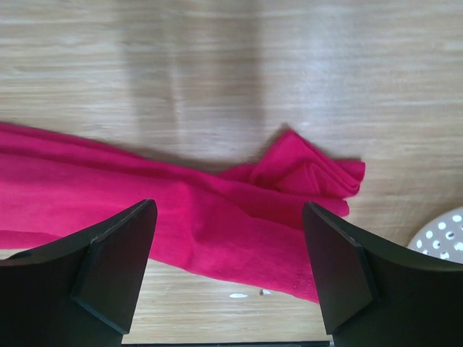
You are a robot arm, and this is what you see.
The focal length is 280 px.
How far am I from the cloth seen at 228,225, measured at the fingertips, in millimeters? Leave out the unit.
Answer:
38
